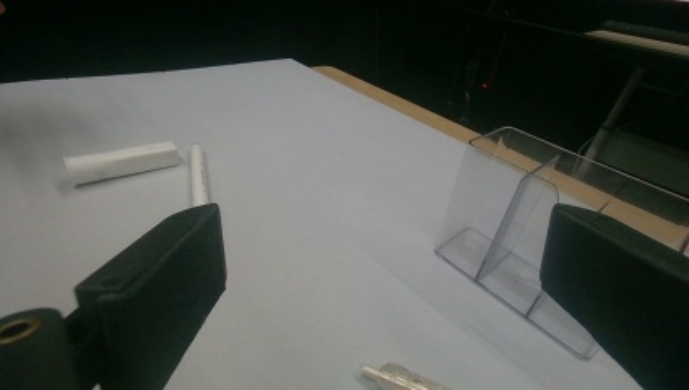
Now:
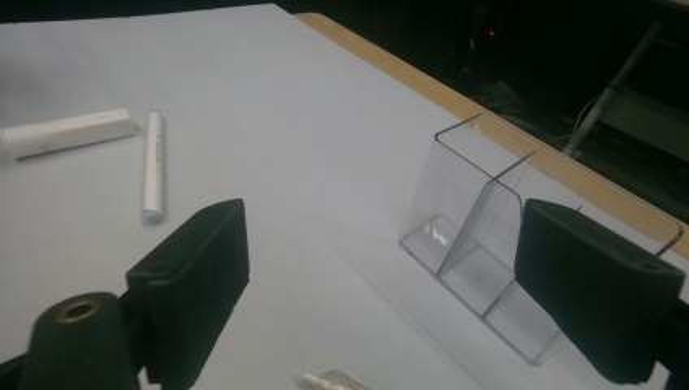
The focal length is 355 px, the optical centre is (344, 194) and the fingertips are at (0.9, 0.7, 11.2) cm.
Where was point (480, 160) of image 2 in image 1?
[513, 161]
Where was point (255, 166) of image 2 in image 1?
[290, 189]
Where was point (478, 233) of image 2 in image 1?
[509, 242]
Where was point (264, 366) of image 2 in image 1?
[322, 360]
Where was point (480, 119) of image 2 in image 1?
[505, 132]
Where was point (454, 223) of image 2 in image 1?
[484, 234]
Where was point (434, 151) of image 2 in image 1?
[469, 155]
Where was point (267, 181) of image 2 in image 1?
[302, 201]
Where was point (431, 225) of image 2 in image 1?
[463, 236]
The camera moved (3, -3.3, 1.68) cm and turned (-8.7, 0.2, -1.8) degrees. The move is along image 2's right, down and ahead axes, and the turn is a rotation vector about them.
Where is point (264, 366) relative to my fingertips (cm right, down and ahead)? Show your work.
In image 1: (322, 360)
Lens distortion: small
With the camera's turn undone = (322, 360) rotated by (8.7, -0.2, 1.8) degrees = (318, 298)
Shift in y = 298 - 366 = -68 px
Pixels from centre = 298 - 194 = 104 px
Depth = (focal length × move down - pixels from centre × move ahead) / shift = (355 × (-3.3) - 104 × 1.68) / (-68) = (-1171.5 - 174.72) / (-68) = -1346.22 / (-68) = 19.8 cm
Right of the camera = (x - centre x) × depth / focal length = (264 - 344) × 19.8 / 355 = -4.5 cm
Down from the camera = (y - centre y) × depth / focal length = (366 - 194) × 19.8 / 355 = 9.6 cm
From the fingertips = (right, down, depth) - fingertips = (-4.5, 9.6, 19.8) - (0.9, 0.7, 11.2) = (-5.4, 8.9, 8.6) cm
Would closing now pinch that exact spot? no
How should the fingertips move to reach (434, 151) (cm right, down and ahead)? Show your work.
In image 1: (469, 155)
Lens distortion: small
With the camera's turn undone = (469, 155) rotated by (8.7, -0.2, 1.8) degrees = (473, 103)
Shift in y = 103 - 151 = -48 px
Pixels from centre = 103 - 194 = -91 px
Depth = (focal length × move down - pixels from centre × move ahead) / shift = (355 × (-3.3) - (-91) × 1.68) / (-48) = (-1171.5 - (-152.88)) / (-48) = -1018.62 / (-48) = 21.2 cm
Right of the camera = (x - centre x) × depth / focal length = (434 - 344) × 21.2 / 355 = 5.4 cm
Down from the camera = (y - centre y) × depth / focal length = (151 - 194) × 21.2 / 355 = -2.6 cm
From the fingertips = (right, down, depth) - fingertips = (5.4, -2.6, 21.2) - (0.9, 0.7, 11.2) = (4.5, -3.3, 10.0) cm
Would closing now pinch that exact spot? no
